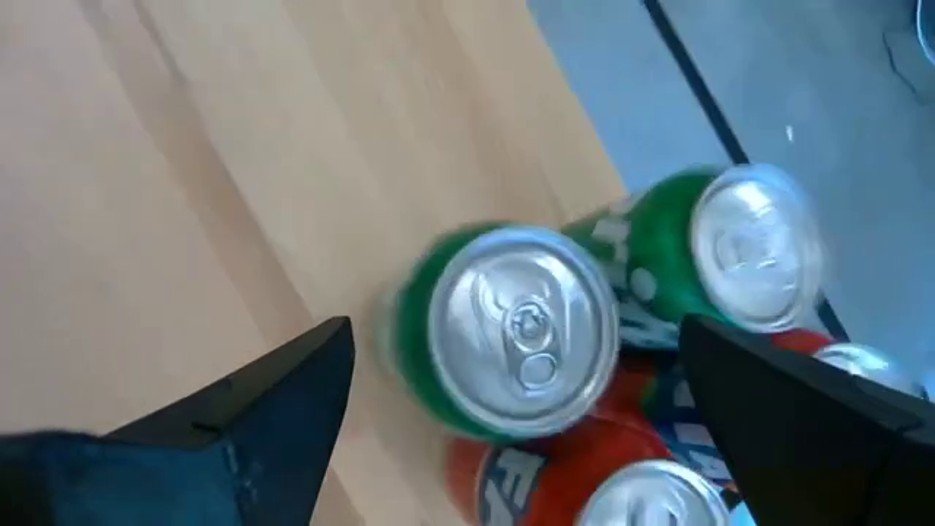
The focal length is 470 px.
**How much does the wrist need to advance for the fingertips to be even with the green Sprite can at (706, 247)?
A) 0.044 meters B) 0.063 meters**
A

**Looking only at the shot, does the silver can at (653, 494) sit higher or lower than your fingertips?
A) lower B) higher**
A

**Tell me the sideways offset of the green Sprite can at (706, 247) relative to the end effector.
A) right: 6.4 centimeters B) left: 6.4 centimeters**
A

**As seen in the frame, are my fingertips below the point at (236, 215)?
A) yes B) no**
A

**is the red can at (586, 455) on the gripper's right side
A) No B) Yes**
B

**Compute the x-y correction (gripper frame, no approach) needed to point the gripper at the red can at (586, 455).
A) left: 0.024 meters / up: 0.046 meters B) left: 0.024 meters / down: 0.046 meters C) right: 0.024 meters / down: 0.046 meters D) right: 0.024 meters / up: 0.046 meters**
C

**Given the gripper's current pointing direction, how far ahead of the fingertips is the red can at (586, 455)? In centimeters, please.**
1.4 centimeters

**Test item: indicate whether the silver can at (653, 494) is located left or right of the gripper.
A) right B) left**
A

